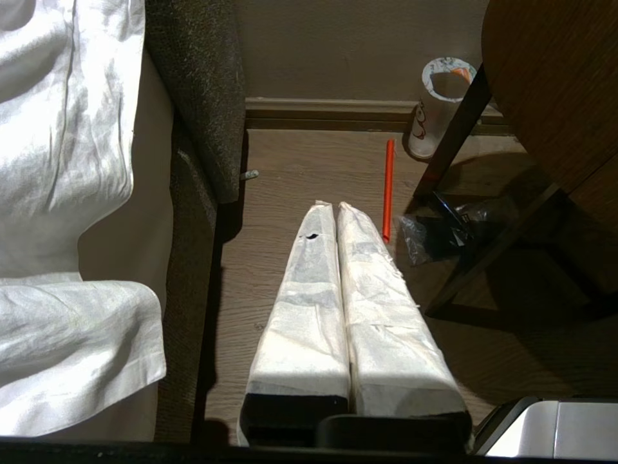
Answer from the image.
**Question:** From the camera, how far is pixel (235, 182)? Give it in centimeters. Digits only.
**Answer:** 65.2

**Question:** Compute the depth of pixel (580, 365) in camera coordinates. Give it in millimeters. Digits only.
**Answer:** 686

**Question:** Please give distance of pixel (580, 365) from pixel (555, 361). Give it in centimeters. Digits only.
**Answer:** 4.1

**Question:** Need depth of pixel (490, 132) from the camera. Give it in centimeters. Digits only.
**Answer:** 87.5

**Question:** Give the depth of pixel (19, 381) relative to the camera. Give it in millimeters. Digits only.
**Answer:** 171

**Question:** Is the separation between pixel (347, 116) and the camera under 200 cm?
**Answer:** Yes

